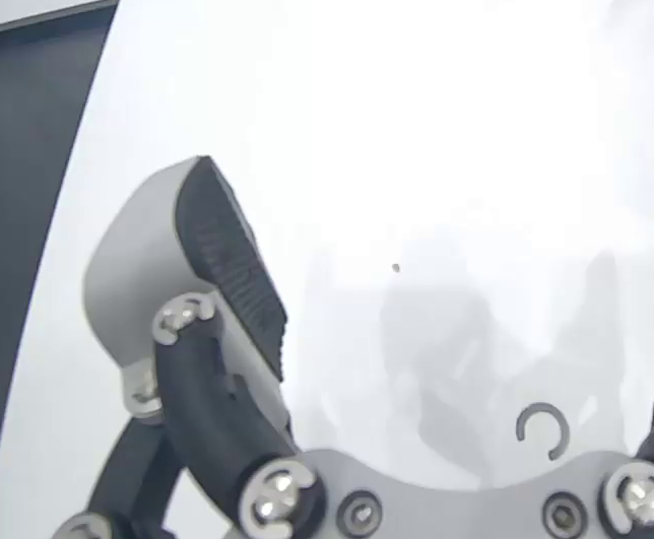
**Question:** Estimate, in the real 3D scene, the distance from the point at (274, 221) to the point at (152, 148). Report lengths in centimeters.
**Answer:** I'd say 8.5 cm.

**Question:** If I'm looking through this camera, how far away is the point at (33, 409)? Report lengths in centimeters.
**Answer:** It's 25.3 cm away.

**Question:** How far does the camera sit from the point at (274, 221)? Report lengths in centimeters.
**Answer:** About 23.1 cm.

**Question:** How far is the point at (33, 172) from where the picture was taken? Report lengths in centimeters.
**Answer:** Roughly 64.2 cm from the viewpoint.

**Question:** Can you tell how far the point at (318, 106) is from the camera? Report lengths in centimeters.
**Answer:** The camera is 23.9 cm from the point at (318, 106).

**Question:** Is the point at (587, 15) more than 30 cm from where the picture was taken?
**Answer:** nope

